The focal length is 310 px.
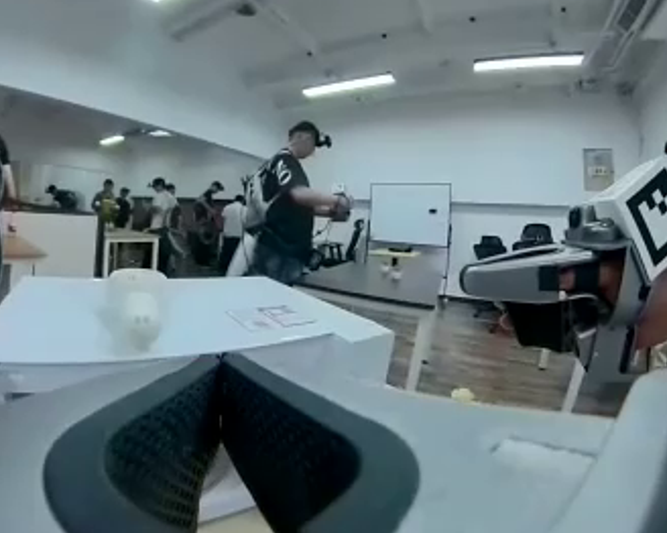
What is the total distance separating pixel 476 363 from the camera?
115.75 inches

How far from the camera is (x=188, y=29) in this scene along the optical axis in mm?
2786

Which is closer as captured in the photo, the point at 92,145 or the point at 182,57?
the point at 182,57

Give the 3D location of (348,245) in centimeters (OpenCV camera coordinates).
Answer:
(26.5, -35.8, 546.3)

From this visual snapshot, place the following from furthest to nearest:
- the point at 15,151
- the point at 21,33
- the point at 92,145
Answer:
the point at 92,145 → the point at 15,151 → the point at 21,33

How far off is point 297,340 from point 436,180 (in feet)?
16.41

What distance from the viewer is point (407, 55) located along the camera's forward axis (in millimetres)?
3530

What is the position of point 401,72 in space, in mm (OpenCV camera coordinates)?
(1209, -2846, 4283)

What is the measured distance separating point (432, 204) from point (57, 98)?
5085 mm

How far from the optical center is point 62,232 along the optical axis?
2.22 metres

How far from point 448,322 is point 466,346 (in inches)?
30.55

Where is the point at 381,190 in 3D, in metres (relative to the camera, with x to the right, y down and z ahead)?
(0.789, -1.181, 4.982)

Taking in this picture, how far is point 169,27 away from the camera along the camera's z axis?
2.68 m

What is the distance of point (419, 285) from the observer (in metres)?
2.12

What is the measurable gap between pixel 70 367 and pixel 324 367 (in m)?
0.27

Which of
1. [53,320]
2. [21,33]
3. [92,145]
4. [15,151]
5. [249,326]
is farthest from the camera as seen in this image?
[92,145]

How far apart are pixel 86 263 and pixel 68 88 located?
1905 millimetres

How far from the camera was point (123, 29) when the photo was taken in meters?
2.27

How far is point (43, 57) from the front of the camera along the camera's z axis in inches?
62.75

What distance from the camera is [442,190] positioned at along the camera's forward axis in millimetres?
4720

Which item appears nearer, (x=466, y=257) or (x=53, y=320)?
(x=53, y=320)

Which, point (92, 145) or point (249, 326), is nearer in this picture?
point (249, 326)

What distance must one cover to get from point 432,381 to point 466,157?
137.88 inches
